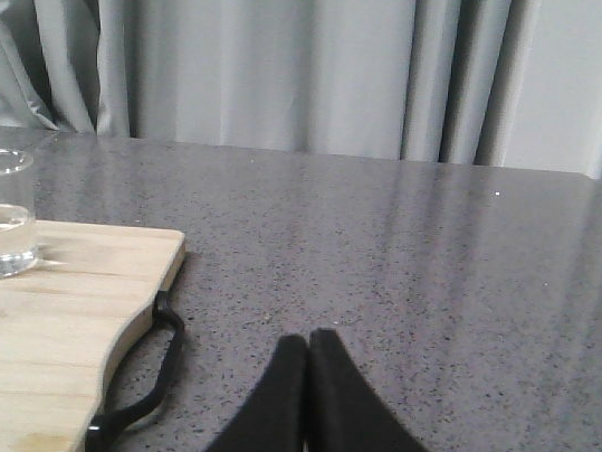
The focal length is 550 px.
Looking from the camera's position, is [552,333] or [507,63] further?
[507,63]

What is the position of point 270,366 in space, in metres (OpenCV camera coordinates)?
(-0.005, 0.025, 0.098)

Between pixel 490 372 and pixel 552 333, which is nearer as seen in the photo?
pixel 490 372

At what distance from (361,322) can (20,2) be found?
55.2cm

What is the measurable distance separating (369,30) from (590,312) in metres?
0.424

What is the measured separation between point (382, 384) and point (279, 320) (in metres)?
0.075

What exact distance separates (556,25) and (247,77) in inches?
14.69

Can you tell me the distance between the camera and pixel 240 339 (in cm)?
29.9

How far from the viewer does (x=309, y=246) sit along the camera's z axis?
42.4 centimetres

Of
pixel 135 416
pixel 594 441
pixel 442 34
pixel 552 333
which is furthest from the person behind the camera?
pixel 442 34

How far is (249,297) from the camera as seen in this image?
1.129 ft

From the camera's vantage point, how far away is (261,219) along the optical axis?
1.538ft

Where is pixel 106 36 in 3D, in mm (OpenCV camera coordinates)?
(-224, -219, 641)

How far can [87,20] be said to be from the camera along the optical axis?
65.3 cm

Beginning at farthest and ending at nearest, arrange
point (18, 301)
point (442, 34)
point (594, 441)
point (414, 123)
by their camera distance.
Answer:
point (414, 123), point (442, 34), point (18, 301), point (594, 441)

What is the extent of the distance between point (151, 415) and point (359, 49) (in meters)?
0.530

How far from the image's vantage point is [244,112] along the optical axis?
68.4cm

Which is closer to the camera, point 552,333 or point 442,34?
point 552,333

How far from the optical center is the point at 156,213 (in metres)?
0.463

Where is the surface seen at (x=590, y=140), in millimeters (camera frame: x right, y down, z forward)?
(369, -109, 695)

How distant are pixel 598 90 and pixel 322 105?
13.42 inches

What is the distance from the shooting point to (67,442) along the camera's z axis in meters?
0.198

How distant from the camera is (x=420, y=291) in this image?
0.369 meters
